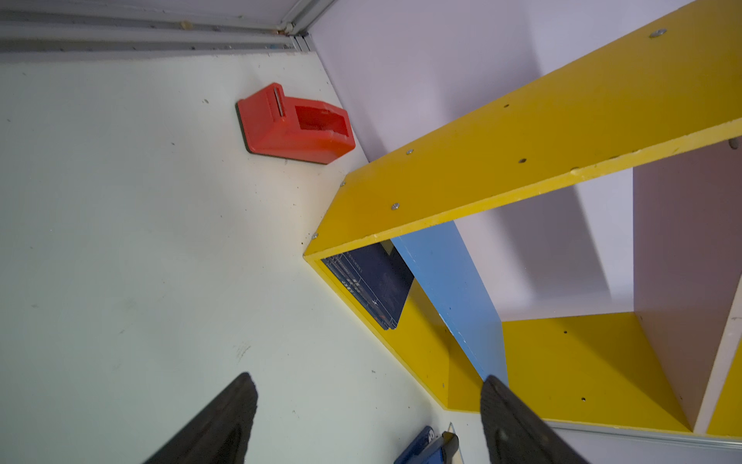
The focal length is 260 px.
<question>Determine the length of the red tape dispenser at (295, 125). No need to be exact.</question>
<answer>around 158 mm</answer>
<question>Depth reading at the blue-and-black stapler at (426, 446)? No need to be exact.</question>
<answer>around 494 mm</answer>
